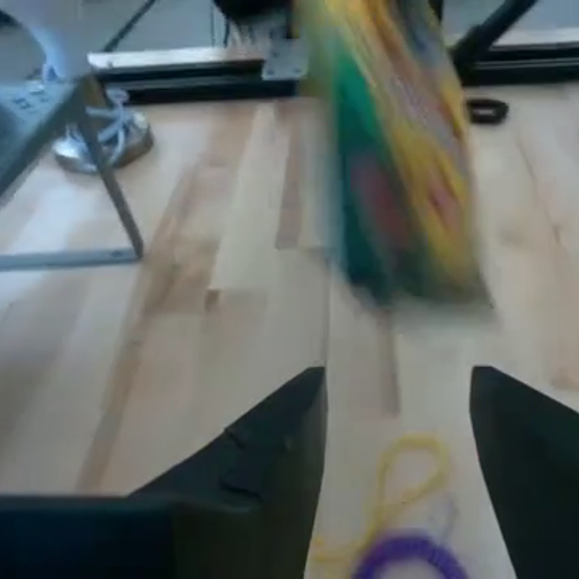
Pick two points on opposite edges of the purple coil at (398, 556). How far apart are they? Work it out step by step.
Actual span ≈ 4.0 cm
Opposite edges: (364, 556), (454, 556)
Span in the image = 454 - 364 = 90 px
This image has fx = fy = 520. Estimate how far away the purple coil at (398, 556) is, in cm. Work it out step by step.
Distance = focal length · actual span / span in the image = 520 · 4.0 / 90 = 23.1 cm
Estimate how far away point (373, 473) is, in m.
0.268
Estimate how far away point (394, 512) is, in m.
0.249
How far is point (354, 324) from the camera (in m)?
0.346
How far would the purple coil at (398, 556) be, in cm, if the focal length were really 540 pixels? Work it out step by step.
Distance = focal length · actual span / span in the image = 540 · 4.0 / 90 = 24.0 cm
